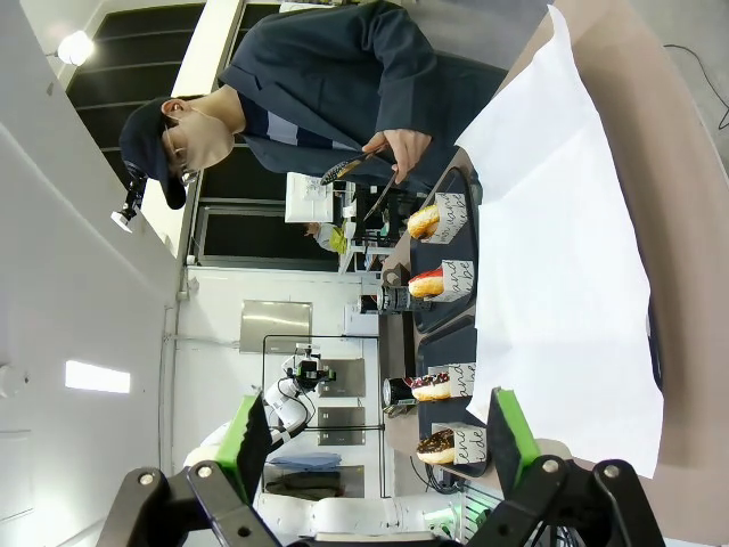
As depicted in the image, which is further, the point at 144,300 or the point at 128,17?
the point at 128,17

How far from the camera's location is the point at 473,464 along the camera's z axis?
0.610 m

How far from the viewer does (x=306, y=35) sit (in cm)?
66.5

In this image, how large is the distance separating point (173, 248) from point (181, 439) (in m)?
1.784

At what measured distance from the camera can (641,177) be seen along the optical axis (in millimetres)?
307

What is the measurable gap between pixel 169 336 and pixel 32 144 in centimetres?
228.3

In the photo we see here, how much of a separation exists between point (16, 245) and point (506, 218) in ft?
7.014

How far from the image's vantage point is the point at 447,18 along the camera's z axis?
233.1cm

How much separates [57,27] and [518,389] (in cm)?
427.5

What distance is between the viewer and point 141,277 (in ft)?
9.615

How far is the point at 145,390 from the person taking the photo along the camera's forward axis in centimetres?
291.7

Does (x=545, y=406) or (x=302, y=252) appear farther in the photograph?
(x=302, y=252)

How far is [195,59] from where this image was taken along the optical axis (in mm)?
3441

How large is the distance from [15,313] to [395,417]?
73.20 inches

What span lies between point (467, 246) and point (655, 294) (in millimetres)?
412

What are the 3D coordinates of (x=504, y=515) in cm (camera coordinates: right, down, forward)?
(2.9, 4.9, 7.3)

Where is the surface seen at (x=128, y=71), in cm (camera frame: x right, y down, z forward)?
(-240.0, -212.7, 330.6)

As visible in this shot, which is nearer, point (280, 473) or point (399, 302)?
point (399, 302)

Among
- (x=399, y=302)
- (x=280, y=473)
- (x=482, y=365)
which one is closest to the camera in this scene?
(x=482, y=365)

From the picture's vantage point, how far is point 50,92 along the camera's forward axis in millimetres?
1569

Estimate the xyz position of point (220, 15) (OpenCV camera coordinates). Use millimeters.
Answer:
(-1578, -2897, 3644)

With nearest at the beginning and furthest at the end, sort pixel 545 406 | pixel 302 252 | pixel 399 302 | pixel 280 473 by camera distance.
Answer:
1. pixel 545 406
2. pixel 399 302
3. pixel 280 473
4. pixel 302 252

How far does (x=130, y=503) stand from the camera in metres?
0.077
